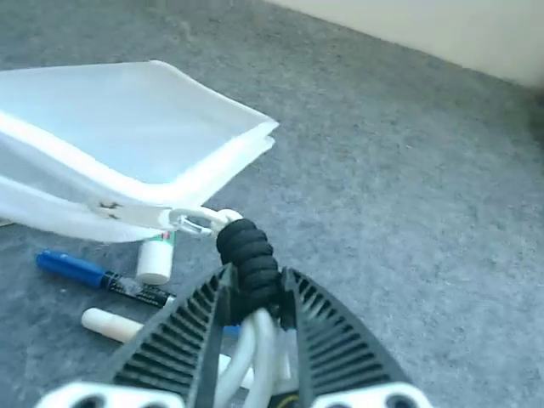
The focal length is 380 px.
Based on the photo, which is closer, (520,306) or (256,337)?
(256,337)

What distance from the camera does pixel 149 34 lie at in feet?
1.221

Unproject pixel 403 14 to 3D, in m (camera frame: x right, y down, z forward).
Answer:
(0.141, -0.221, 0.446)

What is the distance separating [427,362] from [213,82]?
11.37 inches

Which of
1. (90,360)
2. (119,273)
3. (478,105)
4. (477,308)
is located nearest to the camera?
(90,360)

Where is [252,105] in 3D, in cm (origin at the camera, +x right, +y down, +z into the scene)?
(-2.7, -9.0, 35.1)

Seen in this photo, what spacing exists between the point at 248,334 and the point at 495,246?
28.3 cm

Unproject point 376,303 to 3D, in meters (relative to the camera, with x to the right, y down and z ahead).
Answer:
(0.066, 0.070, 0.270)

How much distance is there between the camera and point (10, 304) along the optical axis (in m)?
0.217

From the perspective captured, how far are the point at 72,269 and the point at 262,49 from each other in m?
0.284

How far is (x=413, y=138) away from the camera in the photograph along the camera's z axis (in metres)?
0.378

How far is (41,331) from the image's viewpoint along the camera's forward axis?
21.4cm

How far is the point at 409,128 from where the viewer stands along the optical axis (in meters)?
0.385

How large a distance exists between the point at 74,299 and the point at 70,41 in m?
0.242

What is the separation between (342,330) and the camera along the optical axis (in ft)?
0.301

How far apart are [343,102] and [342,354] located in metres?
0.332

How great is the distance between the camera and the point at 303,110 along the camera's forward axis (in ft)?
1.196

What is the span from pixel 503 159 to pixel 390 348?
251 millimetres

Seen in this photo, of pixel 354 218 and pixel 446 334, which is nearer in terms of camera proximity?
pixel 446 334

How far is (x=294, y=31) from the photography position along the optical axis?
17.02 inches

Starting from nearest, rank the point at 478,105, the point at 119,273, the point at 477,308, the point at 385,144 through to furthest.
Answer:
the point at 119,273, the point at 477,308, the point at 385,144, the point at 478,105

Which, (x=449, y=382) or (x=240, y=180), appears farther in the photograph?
(x=240, y=180)

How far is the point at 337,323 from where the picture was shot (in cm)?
9.4
